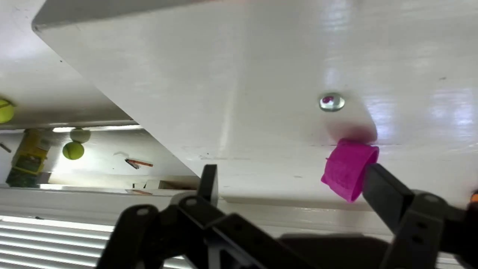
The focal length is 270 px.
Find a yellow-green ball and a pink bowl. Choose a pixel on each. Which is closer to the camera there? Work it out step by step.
Yellow-green ball: at (73, 151), depth ≈ 87.7 cm
Pink bowl: at (344, 169), depth ≈ 24.9 cm
Compare the depths: 24.9 < 87.7
Closer to the camera: pink bowl
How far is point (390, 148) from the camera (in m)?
0.272
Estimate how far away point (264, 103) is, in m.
0.227
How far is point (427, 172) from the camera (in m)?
0.312
